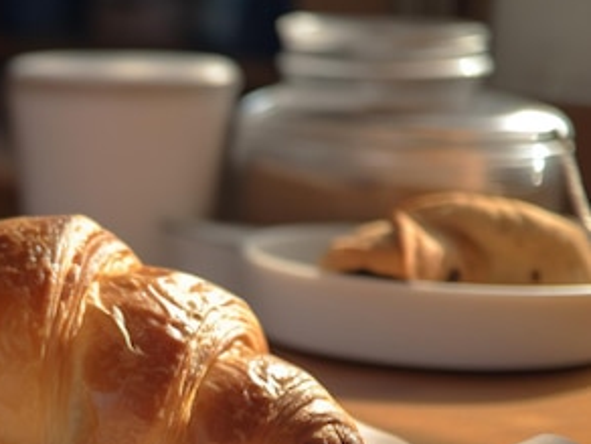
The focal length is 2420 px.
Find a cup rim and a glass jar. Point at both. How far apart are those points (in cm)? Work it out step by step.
Cup rim: at (124, 67), depth: about 87.6 cm
Glass jar: at (385, 122), depth: about 83.1 cm
Difference in the image plane: about 9.0 cm
Depth difference = 87.6 - 83.1 = 4.5 cm
Straight-line distance = sqrt(difference in the image plane^2 + depth difference^2) = sqrt(9.0^2 + 4.5^2) = 10.1 cm
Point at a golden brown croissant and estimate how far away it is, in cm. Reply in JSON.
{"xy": [79, 363], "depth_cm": 63.4}
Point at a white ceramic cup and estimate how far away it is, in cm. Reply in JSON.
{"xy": [122, 136], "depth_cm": 85.7}
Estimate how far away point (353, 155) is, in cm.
83.2
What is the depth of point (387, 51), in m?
0.849
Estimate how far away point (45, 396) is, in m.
0.632
